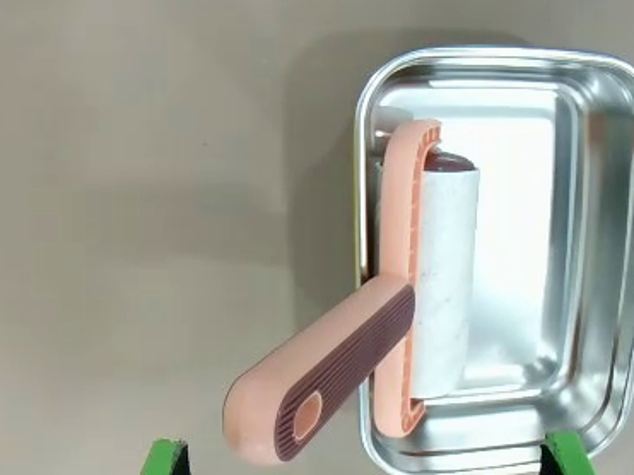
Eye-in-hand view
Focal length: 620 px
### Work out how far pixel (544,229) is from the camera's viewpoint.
about 294 mm

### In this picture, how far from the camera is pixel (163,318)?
about 300 mm

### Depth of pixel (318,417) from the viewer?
about 160 mm

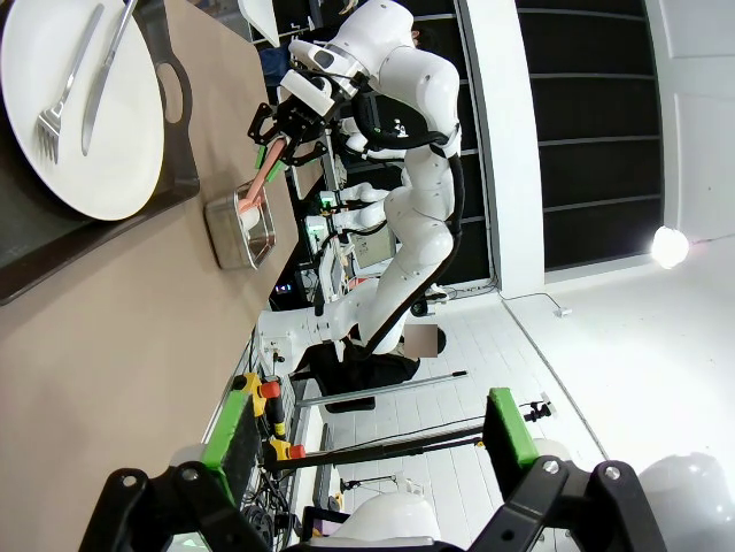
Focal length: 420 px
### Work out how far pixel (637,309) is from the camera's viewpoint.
about 3949 mm

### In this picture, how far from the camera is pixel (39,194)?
about 242 mm

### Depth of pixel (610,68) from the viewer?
about 4084 mm

